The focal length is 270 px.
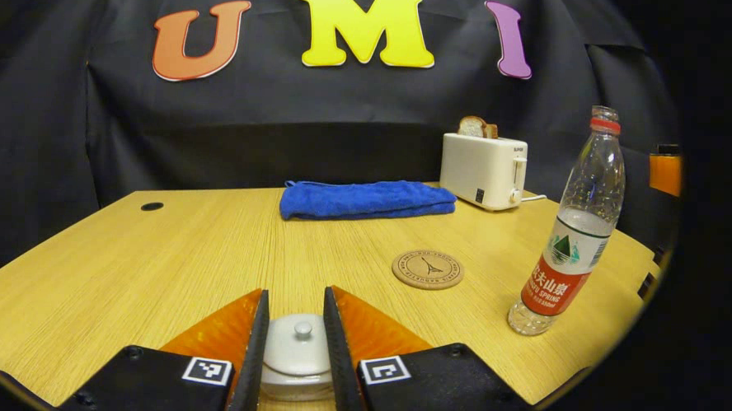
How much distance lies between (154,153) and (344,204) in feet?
1.793

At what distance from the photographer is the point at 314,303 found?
245 mm

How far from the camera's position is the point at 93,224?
0.295 meters

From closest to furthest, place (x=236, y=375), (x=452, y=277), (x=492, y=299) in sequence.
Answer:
(x=236, y=375) < (x=492, y=299) < (x=452, y=277)

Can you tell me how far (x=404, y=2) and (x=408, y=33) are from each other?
0.401ft

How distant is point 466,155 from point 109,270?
2.187 feet

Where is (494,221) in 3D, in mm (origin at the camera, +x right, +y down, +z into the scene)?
(256, 38, 478)

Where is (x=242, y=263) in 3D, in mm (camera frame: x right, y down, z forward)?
(-150, 87, 297)

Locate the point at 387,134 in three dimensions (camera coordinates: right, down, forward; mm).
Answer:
(58, -195, 631)

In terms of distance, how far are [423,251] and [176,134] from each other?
0.645 m

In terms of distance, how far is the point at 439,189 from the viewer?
0.531 m

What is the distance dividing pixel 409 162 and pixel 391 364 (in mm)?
637

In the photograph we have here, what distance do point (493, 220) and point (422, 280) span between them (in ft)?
0.894

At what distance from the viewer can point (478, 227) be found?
445mm

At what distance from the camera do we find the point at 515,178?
1.584ft

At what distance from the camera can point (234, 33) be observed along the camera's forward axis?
48.8 centimetres

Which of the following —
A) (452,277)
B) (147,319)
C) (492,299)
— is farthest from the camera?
(452,277)

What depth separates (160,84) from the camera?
0.467 m

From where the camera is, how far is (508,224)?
0.466 metres

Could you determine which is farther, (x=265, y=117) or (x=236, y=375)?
(x=265, y=117)

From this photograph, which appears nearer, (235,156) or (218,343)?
(218,343)

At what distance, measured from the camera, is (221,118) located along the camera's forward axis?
0.539 meters

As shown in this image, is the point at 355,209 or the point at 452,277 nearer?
the point at 452,277
